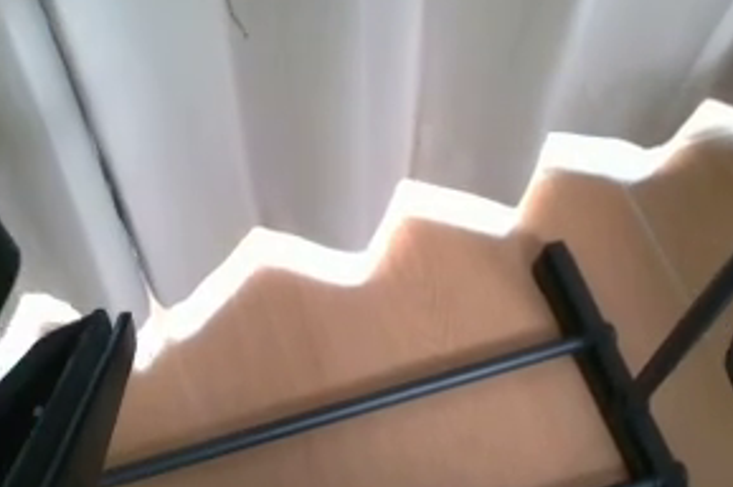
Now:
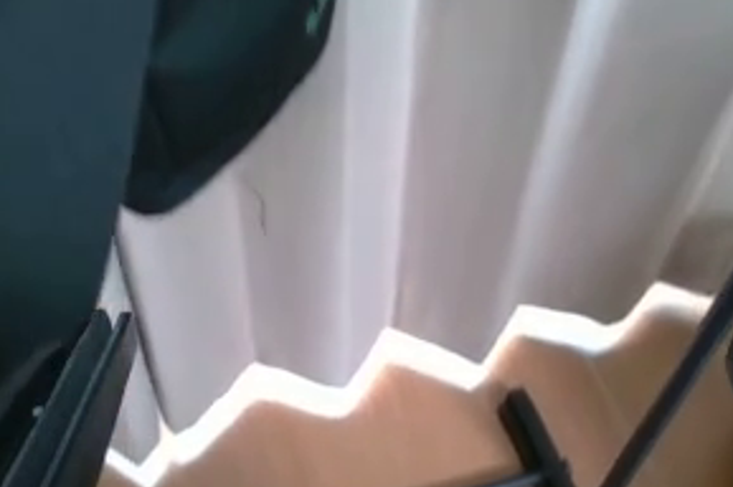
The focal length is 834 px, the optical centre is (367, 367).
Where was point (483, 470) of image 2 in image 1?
[515, 334]
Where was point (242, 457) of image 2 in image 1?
[242, 325]
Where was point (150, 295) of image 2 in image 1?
[114, 130]
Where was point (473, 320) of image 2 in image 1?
[504, 164]
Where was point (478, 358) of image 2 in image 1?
[509, 201]
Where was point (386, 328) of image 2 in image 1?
[404, 179]
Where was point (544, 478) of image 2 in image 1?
[585, 344]
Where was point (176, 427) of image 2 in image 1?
[167, 301]
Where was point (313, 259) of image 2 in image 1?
[313, 86]
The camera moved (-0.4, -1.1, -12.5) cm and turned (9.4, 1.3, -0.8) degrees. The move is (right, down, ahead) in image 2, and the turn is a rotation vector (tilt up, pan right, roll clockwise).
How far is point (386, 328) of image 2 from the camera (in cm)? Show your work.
In image 1: (404, 179)
Lens distortion: small
With the camera's turn undone = (404, 179) rotated by (-9.4, -1.3, 0.8) degrees = (386, 319)
Disparity in y = 319 - 328 = -9 px, too small to triangulate
Estimated depth ≈ 108.8 cm
